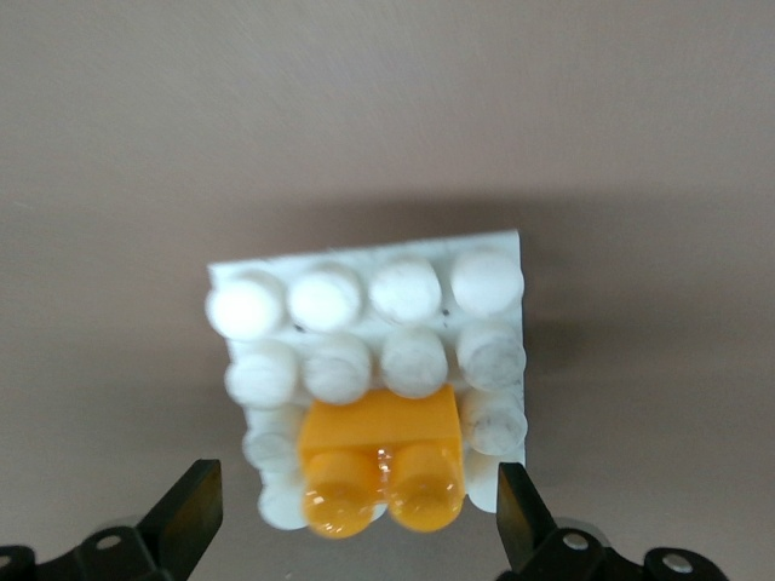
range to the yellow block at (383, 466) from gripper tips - 1 cm
